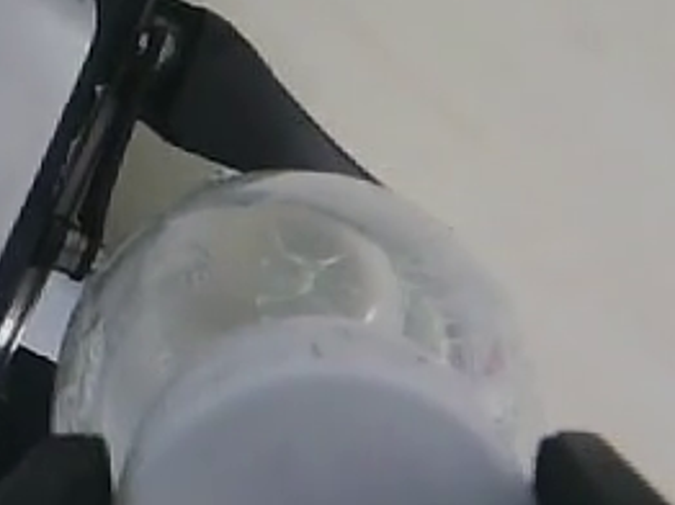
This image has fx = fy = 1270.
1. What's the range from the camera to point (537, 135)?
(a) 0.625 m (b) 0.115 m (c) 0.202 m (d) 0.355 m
(d) 0.355 m
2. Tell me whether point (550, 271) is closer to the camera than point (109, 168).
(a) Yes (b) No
(b) No
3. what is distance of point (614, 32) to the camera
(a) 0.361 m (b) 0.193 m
(a) 0.361 m
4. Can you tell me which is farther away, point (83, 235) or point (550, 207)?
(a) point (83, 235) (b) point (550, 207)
(b) point (550, 207)
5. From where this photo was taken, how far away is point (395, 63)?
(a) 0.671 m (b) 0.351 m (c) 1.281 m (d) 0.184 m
(b) 0.351 m
